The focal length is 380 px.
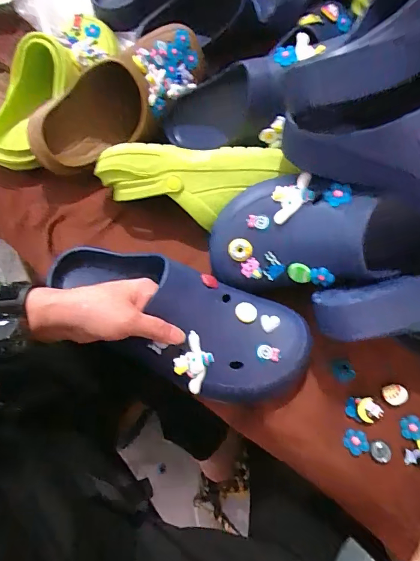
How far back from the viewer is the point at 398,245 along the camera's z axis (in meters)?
0.398

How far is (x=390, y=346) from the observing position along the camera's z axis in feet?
1.453

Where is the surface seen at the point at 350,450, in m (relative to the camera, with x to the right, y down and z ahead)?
(0.149, 0.180, 0.407)

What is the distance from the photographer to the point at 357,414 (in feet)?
1.372

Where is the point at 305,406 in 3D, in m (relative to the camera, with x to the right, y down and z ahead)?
(0.108, 0.142, 0.432)

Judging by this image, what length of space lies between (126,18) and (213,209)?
39.2 cm

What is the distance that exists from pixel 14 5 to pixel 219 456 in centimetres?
87.0

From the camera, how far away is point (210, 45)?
605mm

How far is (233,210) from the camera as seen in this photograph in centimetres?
43.7

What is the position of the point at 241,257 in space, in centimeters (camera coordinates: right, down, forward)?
(3.5, -2.6, 42.5)

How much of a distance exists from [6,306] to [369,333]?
1.094 ft

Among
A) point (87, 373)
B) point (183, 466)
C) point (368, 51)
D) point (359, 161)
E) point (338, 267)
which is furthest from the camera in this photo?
point (183, 466)

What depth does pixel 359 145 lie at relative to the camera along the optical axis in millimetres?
342

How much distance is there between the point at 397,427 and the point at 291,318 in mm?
169

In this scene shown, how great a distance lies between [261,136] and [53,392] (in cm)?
41.8

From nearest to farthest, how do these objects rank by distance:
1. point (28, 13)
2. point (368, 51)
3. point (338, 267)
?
1. point (368, 51)
2. point (338, 267)
3. point (28, 13)

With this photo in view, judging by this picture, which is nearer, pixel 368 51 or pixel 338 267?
pixel 368 51

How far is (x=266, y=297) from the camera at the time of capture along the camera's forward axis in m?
0.429

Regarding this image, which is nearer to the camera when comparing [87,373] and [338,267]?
[338,267]

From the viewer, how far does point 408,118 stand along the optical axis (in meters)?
0.312

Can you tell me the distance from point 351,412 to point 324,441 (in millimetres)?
45

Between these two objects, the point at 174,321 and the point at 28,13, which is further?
the point at 28,13

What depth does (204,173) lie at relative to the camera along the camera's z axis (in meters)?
0.459
